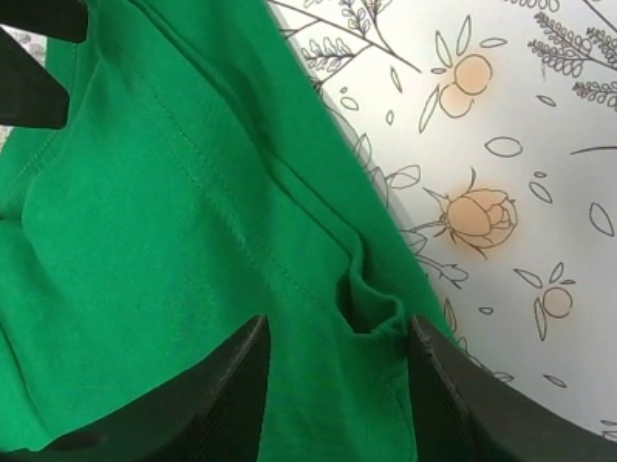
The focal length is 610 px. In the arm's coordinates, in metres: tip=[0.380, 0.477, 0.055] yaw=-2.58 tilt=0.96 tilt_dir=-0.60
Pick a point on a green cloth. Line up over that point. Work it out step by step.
Green cloth: pixel (203, 200)
Going straight down, the gripper lands at: (378, 319)
Gap right in the picture ≈ -0.045 m
Gap up in the picture ≈ 0.033 m
Picture right, in the arm's axes = (cos(yaw), sin(yaw)) = (cos(-2.58), sin(-2.58)) = (-0.846, -0.533)
Picture up, in the arm's axes = (-sin(yaw), cos(yaw)) = (0.533, -0.846)
Move = gap right × picture right + gap up × picture up = -0.045 × (-0.846, -0.533) + 0.033 × (0.533, -0.846) = (0.056, -0.004) m
Goal = tip + move = (0.380, 0.477) + (0.056, -0.004) = (0.436, 0.473) m
Length of the move = √(0.056² + (-0.004)²) = 0.056 m
Already lined up (within 0.02 m)? 0.056 ≥ 0.02, so no
